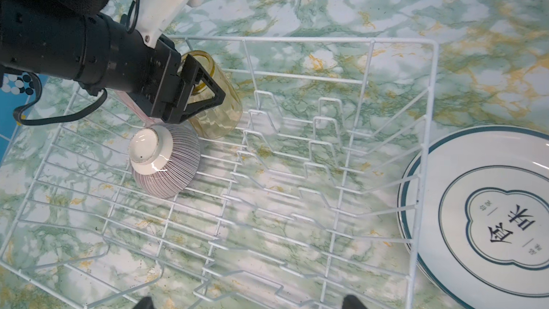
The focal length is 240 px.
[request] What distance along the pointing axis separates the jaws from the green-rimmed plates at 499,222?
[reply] It's 5.1 in.
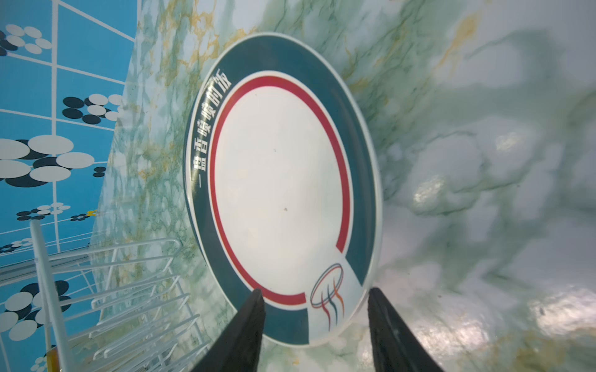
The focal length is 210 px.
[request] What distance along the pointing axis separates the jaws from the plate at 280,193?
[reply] It's 2.7 in.
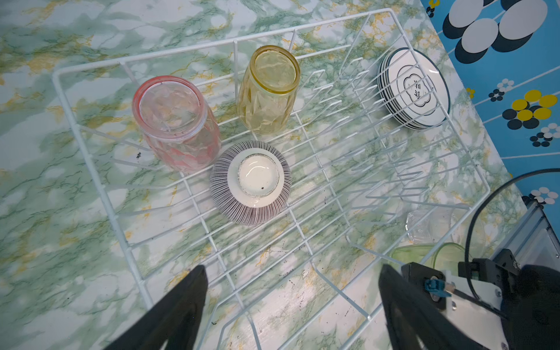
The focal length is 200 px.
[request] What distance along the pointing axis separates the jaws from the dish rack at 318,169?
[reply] It's 9.7 in.
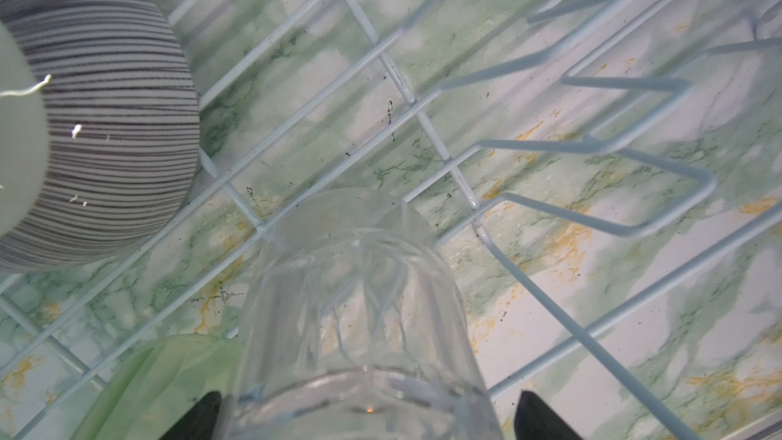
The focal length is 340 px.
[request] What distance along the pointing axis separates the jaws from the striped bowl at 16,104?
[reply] It's 1.0 in.
